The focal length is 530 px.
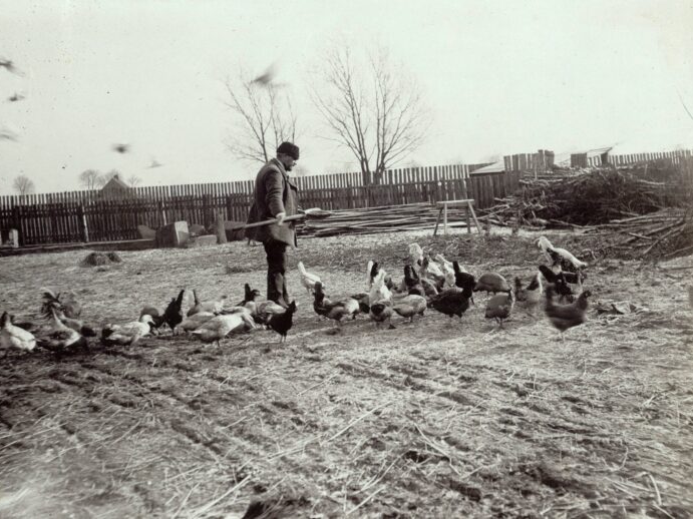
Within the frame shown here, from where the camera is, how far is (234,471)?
262 centimetres

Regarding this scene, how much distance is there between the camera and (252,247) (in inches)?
595

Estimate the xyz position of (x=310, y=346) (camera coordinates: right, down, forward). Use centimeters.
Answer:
(-35, 83, 506)

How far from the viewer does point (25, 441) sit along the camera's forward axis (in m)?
3.13

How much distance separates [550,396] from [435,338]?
179 centimetres

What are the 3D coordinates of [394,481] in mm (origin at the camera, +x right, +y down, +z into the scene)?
(222, 1026, 2444)

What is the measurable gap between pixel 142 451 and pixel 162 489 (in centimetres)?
49

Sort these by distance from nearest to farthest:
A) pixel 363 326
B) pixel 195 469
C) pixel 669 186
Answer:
pixel 195 469 < pixel 363 326 < pixel 669 186

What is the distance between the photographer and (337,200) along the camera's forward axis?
21875 mm

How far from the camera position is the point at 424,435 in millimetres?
2883

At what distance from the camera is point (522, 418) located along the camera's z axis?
3.02m

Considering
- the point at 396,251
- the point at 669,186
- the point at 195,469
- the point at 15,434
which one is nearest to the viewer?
the point at 195,469

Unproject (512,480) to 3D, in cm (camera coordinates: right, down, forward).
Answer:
(75, 100, 238)

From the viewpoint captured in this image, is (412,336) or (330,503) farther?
(412,336)

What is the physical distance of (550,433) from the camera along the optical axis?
281 centimetres

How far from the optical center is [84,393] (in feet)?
13.0

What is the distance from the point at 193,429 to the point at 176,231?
1494cm

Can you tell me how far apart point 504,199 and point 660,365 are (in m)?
14.5

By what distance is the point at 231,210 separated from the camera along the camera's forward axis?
21308mm

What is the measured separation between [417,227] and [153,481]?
13.8 metres

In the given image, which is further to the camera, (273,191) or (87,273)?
(87,273)

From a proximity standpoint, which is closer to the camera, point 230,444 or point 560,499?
point 560,499

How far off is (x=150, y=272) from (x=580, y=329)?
9311mm
